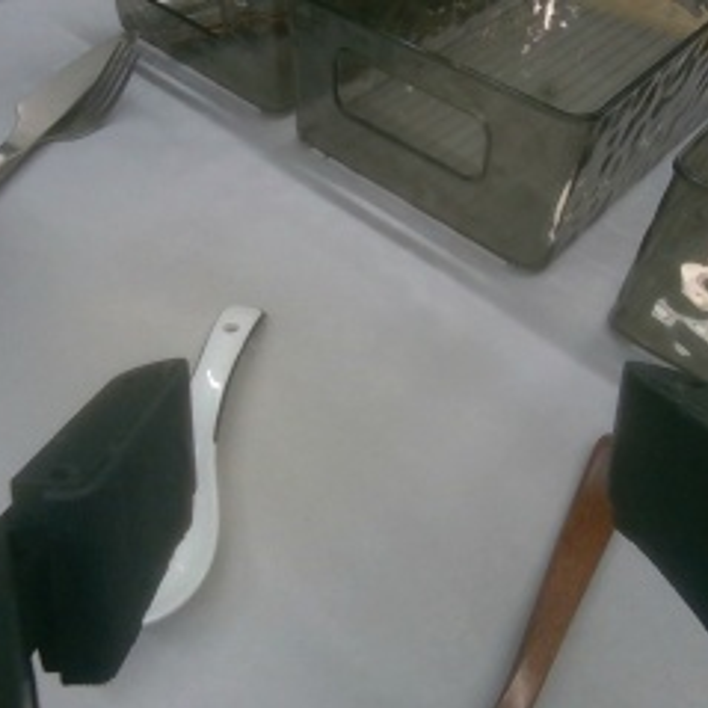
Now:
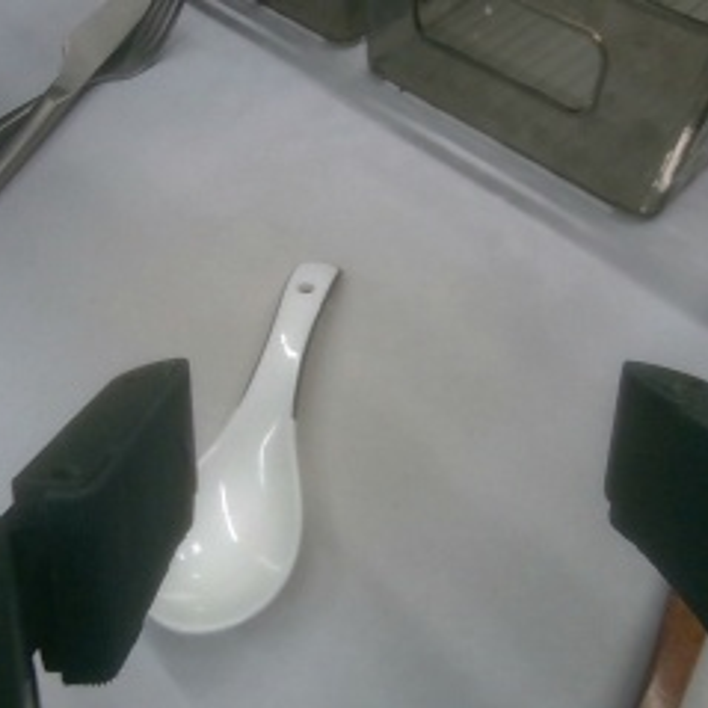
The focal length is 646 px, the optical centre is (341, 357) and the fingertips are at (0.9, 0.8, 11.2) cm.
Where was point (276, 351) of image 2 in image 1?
[202, 383]
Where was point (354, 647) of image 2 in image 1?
[261, 648]
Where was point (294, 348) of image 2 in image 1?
[218, 380]
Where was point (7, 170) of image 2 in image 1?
out of view
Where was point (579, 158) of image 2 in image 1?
[477, 219]
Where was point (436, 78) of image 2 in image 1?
[356, 147]
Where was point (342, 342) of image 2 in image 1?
[261, 375]
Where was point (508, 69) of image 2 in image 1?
[415, 143]
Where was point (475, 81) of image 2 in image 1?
[388, 151]
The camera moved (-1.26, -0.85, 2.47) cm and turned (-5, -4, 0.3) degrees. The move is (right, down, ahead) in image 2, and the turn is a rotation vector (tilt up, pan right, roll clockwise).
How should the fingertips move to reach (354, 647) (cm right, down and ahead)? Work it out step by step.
Same point in image 1: (261, 648)
Lens distortion: small
Corrected for the turn = (261, 648) rotated by (5, 4, -0.3) degrees = (310, 581)
Parallax in y = 581 − 647 = -66 px
Pixels from centre = 581 − 357 = 224 px
Depth = (focal length × move down − pixels from centre × move ahead) / parallax = (646 × (-0.85) − 224 × 2.47) / (-66) = (-549.1 − 553.28) / (-66) = -1102.38 / (-66) = 16.7 cm
Right of the camera = (x − centre x) × depth / focal length = (354 − 341) × 16.7 / 646 = 0.3 cm
Down from the camera = (y − centre y) × depth / focal length = (647 − 357) × 16.7 / 646 = 7.5 cm
From the fingertips = (right, down, depth) − fingertips = (0.3, 7.5, 16.7) − (0.9, 0.8, 11.2) = (-0.6, 6.7, 5.5) cm
Is that point where the fingertips would close? no
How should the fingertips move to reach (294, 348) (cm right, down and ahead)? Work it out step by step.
Same point in image 1: (218, 380)
Lens distortion: small
Corrected for the turn = (218, 380) rotated by (5, 4, -0.3) degrees = (264, 324)
Parallax in x = 264 − 294 = -30 px
Pixels from centre = 264 − 341 = -77 px
Depth = (focal length × move right − pixels from centre × move ahead) / parallax = (646 × (-1.26) − (-77) × 2.47) / (-30) = (-813.96 − (-190.19)) / (-30) = -623.77 / (-30) = 20.8 cm
Right of the camera = (x − centre x) × depth / focal length = (294 − 341) × 20.8 / 646 = -1.5 cm
Down from the camera = (y − centre y) × depth / focal length = (348 − 357) × 20.8 / 646 = -0.3 cm
From the fingertips = (right, down, depth) − fingertips = (-1.5, -0.3, 20.8) − (0.9, 0.8, 11.2) = (-2.4, -1.1, 9.6) cm
Is that point where the fingertips would close? no
